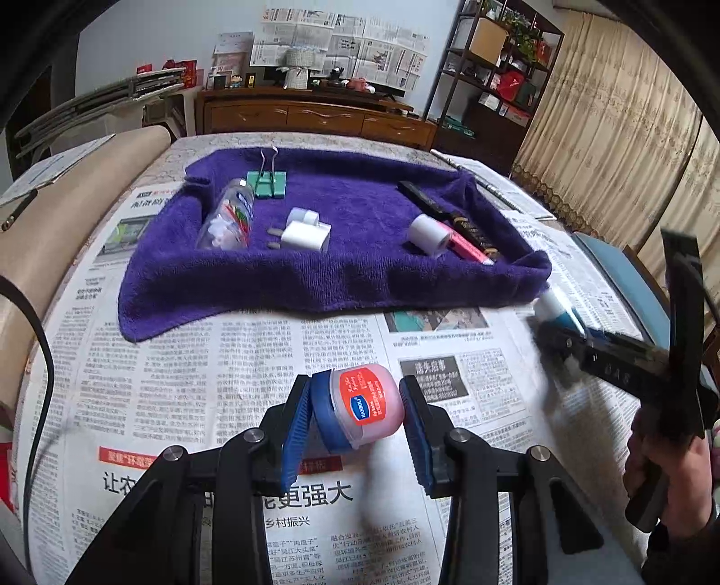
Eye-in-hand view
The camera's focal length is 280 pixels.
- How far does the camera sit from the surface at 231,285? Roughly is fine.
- The depth is 15 centimeters.
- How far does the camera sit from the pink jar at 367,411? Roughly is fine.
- The depth is 10 centimeters.
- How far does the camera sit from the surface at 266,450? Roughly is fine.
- The depth is 7 centimeters.
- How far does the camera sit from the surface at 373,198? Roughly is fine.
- The depth is 29 centimeters.
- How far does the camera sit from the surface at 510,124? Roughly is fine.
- The depth is 188 centimeters.
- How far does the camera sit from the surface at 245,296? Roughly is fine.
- The depth is 16 centimeters.
